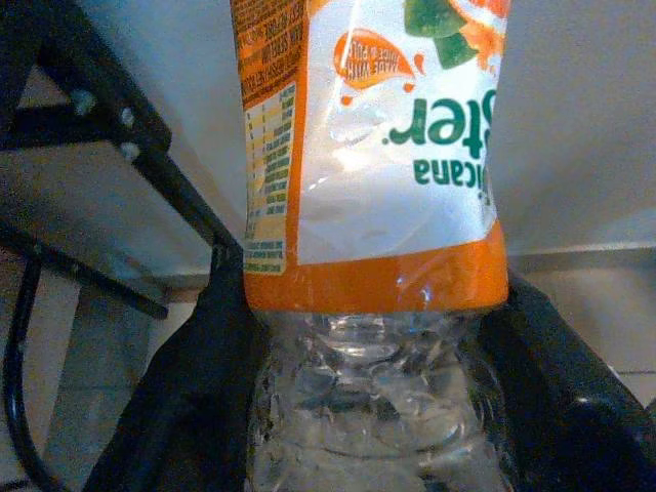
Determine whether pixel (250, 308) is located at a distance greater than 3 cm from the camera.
Yep.
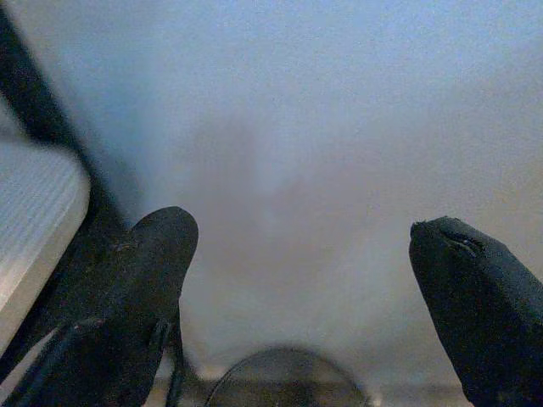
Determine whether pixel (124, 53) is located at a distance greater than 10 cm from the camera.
Yep.
